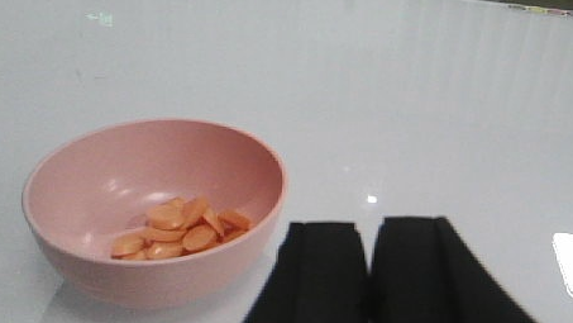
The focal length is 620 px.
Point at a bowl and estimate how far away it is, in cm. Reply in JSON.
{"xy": [92, 190], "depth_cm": 37.0}
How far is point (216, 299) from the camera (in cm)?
34.3
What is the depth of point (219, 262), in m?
0.31
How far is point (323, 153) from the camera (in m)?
0.49
